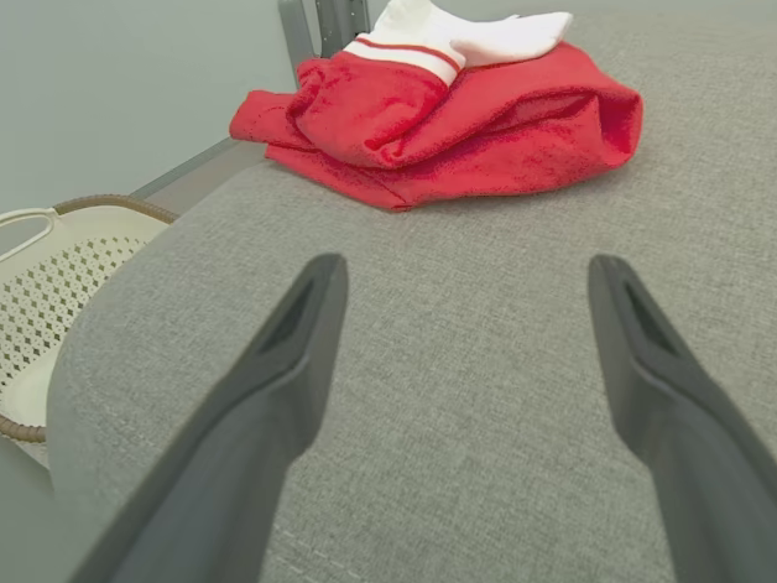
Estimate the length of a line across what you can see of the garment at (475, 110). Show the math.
Actual size ≈ 16.3 cm
Edge pixels: (297, 78), (639, 140)
Apparent size = √((639 − 297)² + (140 − 78)²) = 348 px
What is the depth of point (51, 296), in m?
0.57
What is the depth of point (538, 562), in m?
0.16
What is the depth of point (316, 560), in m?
0.18
